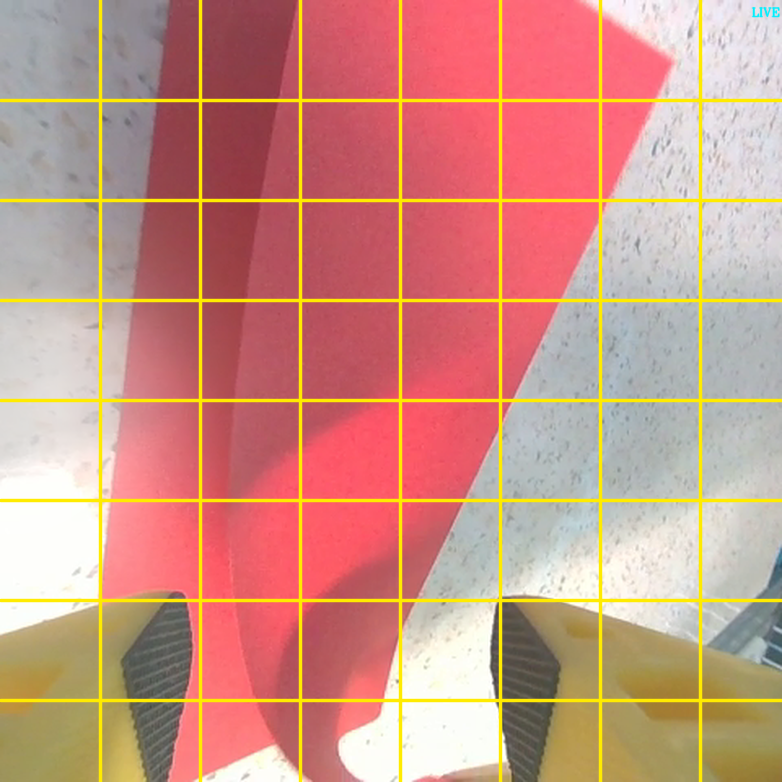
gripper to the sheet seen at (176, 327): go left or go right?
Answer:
Left
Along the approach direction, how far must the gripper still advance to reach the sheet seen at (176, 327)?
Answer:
0.043 m
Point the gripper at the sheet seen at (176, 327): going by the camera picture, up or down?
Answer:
Up
